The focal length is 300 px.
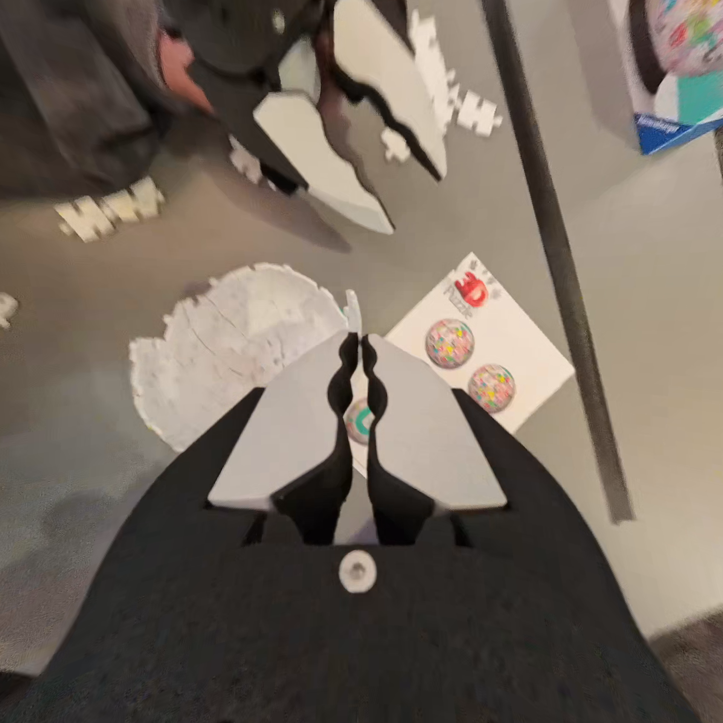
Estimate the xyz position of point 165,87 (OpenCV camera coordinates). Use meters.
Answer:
(-0.123, -0.173, 0.191)

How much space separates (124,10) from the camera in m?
0.168

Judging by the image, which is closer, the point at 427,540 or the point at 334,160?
the point at 427,540

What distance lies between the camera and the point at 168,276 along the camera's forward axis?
25.1 centimetres

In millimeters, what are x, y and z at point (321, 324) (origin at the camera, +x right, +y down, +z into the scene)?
(-30, -28, 225)

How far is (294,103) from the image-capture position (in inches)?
5.98

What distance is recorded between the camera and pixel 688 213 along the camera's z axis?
280 millimetres

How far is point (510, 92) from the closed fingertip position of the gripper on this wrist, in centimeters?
28.2

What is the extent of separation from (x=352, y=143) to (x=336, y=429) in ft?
0.873

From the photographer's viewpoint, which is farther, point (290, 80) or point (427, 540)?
point (290, 80)

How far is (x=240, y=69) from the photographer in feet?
0.465

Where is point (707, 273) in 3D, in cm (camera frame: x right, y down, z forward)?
(32.6, -8.3, 28.6)

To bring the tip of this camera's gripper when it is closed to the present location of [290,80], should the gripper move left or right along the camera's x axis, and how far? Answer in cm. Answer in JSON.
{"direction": "left", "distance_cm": 3.7}

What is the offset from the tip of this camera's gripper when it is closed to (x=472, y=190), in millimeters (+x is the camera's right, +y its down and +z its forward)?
(98, -139, 122)

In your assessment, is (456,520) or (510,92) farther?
(510,92)

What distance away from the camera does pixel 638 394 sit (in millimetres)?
292

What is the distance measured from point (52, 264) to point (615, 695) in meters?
0.367

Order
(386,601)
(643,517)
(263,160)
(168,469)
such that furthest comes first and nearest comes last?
(643,517), (263,160), (168,469), (386,601)

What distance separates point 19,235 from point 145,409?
220mm

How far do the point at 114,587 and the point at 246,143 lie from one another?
0.603 ft

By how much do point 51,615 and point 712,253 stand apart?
683 millimetres

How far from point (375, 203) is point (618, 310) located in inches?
10.23

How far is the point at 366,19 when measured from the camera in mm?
143

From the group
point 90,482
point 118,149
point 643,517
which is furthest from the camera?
point 643,517

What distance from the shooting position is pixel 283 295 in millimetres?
217

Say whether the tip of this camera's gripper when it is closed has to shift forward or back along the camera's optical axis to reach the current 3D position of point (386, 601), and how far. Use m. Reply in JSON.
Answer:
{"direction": "back", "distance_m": 0.097}

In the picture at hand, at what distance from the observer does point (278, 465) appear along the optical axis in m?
0.070
